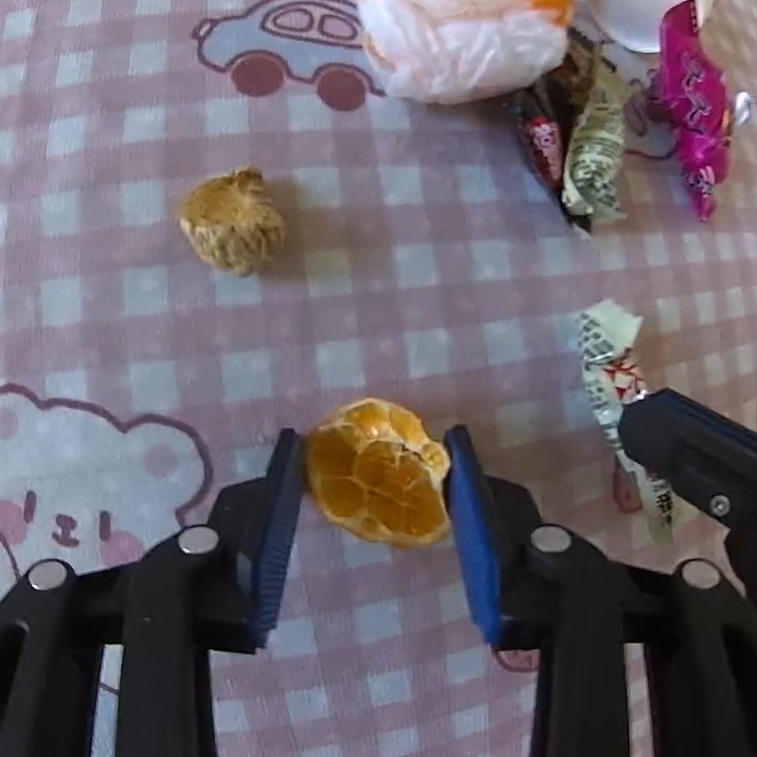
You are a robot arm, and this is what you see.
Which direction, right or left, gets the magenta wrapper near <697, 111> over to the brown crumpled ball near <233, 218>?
left
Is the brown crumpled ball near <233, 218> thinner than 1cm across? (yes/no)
no
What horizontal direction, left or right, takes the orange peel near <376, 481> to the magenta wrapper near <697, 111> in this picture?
right
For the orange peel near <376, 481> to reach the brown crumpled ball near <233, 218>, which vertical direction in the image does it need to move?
up
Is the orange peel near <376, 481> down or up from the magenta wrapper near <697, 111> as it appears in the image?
down
